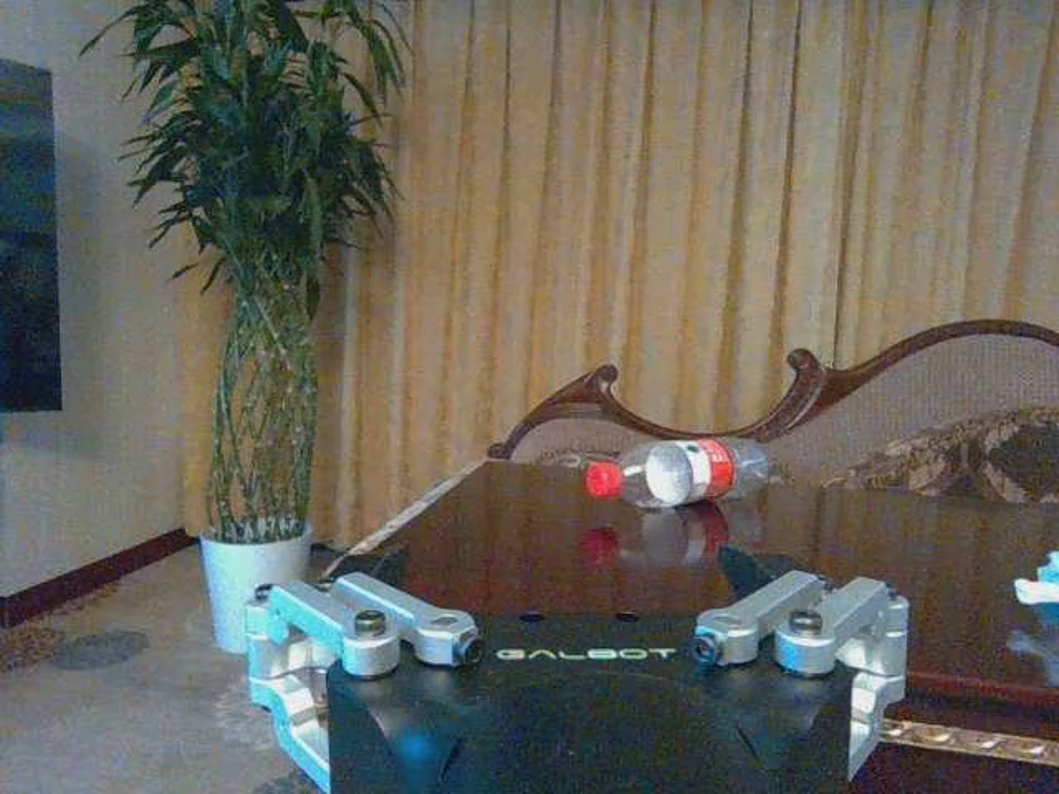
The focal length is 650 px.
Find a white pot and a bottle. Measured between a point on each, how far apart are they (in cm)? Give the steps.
White pot: at (237, 566), depth: about 188.1 cm
Bottle: at (659, 472), depth: about 62.8 cm
Offset across the image: about 106.0 cm
Depth offset = 188.1 - 62.8 = 125.3 cm
Straight-line distance = sqrt(offset across the image^2 + depth offset^2) = sqrt(106.0^2 + 125.3^2) = 164.1 cm
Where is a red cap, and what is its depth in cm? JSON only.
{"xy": [604, 478], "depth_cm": 58.3}
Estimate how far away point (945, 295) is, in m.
2.29
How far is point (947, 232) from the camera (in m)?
2.27
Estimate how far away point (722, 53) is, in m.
2.31
